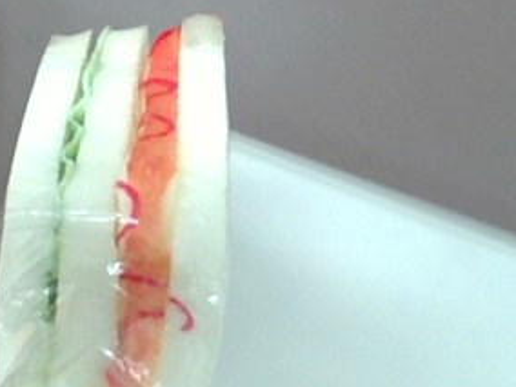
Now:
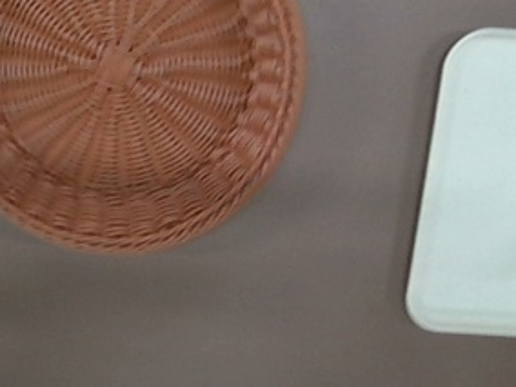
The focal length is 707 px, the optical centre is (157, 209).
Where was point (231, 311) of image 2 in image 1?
out of view
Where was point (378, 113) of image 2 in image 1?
hidden
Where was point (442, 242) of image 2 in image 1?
out of view
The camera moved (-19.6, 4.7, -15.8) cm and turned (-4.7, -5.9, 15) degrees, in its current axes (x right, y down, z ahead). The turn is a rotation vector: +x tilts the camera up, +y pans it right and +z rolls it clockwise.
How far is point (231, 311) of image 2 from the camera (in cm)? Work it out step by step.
Match in image 1: out of view, so can't triangulate
Depth by eye ~ 65.2 cm
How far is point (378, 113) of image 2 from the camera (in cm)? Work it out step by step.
Match in image 1: hidden, so can't triangulate
Depth by eye ~ 59.7 cm
